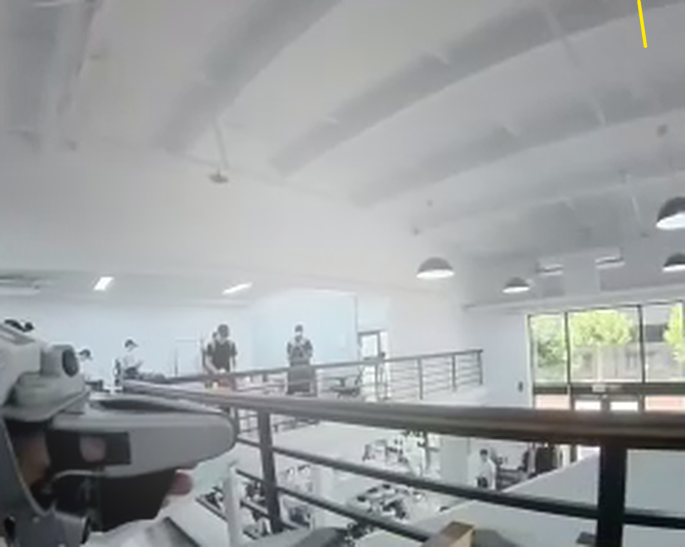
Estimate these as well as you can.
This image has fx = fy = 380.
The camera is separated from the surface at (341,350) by 588 cm.
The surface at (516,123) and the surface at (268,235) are 351 cm apart.
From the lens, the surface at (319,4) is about 254 cm away.
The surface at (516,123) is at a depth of 424 cm.
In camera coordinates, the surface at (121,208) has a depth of 418 cm.
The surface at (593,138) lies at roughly 409 cm from the camera.
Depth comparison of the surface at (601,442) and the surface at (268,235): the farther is the surface at (268,235).
